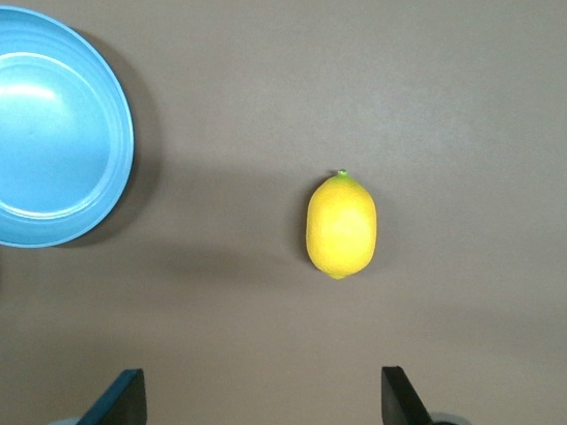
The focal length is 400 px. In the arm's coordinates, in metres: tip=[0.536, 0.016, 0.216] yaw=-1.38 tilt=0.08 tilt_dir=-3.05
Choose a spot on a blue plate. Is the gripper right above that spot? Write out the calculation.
Blue plate: at (45, 132)
Spot straight below the gripper: (278, 245)
Offset right in the picture ≈ -0.205 m
Offset up in the picture ≈ 0.108 m
Picture right, in the arm's axes = (cos(yaw), sin(yaw)) = (cos(-1.38), sin(-1.38)) = (0.190, -0.982)
Picture up, in the arm's axes = (-sin(yaw), cos(yaw)) = (0.982, 0.190)
Move = offset right × picture right + offset up × picture up = -0.205 × (0.190, -0.982) + 0.108 × (0.982, 0.190) = (0.067, 0.222) m
Target = tip + move = (0.536, 0.016) + (0.067, 0.222) = (0.603, 0.238) m
Distance to move = √(0.067² + 0.222²) = 0.232 m
Lined up (within 0.02 m)? 0.232 ≥ 0.02, so no
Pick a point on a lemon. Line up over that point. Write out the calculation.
Lemon: at (342, 208)
Spot straight below the gripper: (278, 245)
Offset right in the picture ≈ 0.052 m
Offset up in the picture ≈ 0.043 m
Picture right, in the arm's axes = (cos(yaw), sin(yaw)) = (cos(-1.38), sin(-1.38)) = (0.190, -0.982)
Picture up, in the arm's axes = (-sin(yaw), cos(yaw)) = (0.982, 0.190)
Move = offset right × picture right + offset up × picture up = 0.052 × (0.190, -0.982) + 0.043 × (0.982, 0.190) = (0.052, -0.043) m
Target = tip + move = (0.536, 0.016) + (0.052, -0.043) = (0.588, -0.027) m
Distance to move = √(0.052² + (-0.043)²) = 0.067 m
Lined up before moving (within 0.02 m)? 0.067 ≥ 0.02, so no
